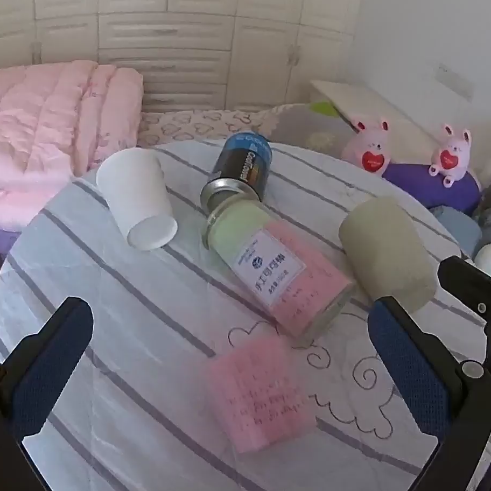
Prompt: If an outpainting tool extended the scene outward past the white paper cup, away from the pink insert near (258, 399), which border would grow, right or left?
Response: left

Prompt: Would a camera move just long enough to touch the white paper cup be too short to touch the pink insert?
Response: no

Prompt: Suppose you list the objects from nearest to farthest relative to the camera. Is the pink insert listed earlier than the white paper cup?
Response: yes

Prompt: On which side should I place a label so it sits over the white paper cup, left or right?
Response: left

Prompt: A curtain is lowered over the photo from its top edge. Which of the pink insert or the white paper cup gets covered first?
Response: the white paper cup

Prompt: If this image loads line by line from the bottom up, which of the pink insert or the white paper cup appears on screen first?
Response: the pink insert

